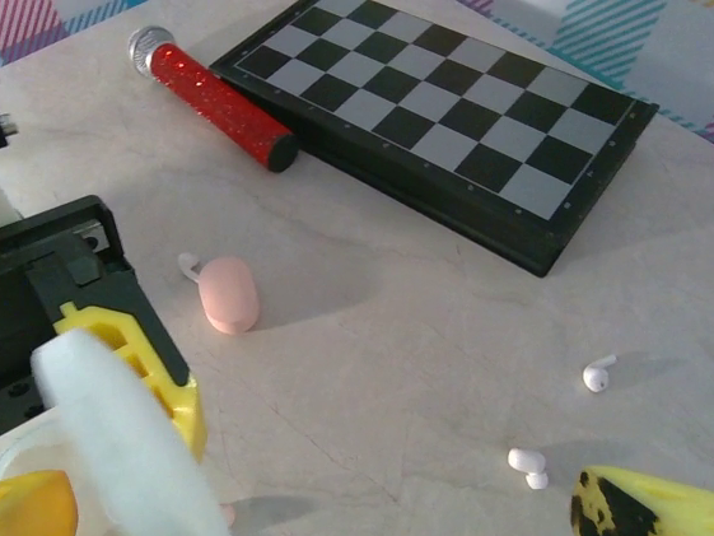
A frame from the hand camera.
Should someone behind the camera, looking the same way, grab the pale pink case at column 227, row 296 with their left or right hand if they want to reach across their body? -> Right.
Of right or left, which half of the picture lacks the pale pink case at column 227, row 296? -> Right.
